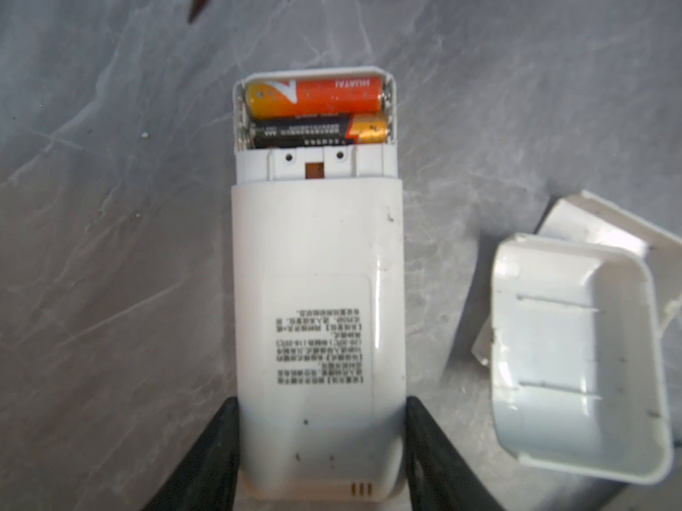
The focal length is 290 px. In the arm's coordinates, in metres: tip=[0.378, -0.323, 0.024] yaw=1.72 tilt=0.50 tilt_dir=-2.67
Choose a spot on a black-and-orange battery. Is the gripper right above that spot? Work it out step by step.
Black-and-orange battery: pixel (351, 128)
Where the gripper would land: (320, 416)
Error right in the picture ~ 0.012 m
Error up in the picture ~ 0.086 m
Picture right, in the arm's axes = (cos(yaw), sin(yaw)) = (cos(1.72), sin(1.72)) = (-0.149, 0.989)
Picture up, in the arm's axes = (-sin(yaw), cos(yaw)) = (-0.989, -0.149)
Move = error right * picture right + error up * picture up = 0.012 * (-0.149, 0.989) + 0.086 * (-0.989, -0.149) = (-0.087, -0.001) m
Goal = tip + move = (0.378, -0.323) + (-0.087, -0.001) = (0.291, -0.324) m
Distance to move = sqrt((-0.087)**2 + (-0.001)**2) = 0.087 m
Lined up (within 0.02 m)? 0.087 >= 0.02, so no
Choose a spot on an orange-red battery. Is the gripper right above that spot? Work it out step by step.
Orange-red battery: pixel (286, 98)
Where the gripper would land: (320, 416)
Error right in the picture ~ -0.009 m
Error up in the picture ~ 0.095 m
Picture right, in the arm's axes = (cos(yaw), sin(yaw)) = (cos(1.72), sin(1.72)) = (-0.149, 0.989)
Picture up, in the arm's axes = (-sin(yaw), cos(yaw)) = (-0.989, -0.149)
Move = error right * picture right + error up * picture up = -0.009 * (-0.149, 0.989) + 0.095 * (-0.989, -0.149) = (-0.093, -0.023) m
Goal = tip + move = (0.378, -0.323) + (-0.093, -0.023) = (0.285, -0.346) m
Distance to move = sqrt((-0.093)**2 + (-0.023)**2) = 0.096 m
Lined up (within 0.02 m)? 0.096 >= 0.02, so no
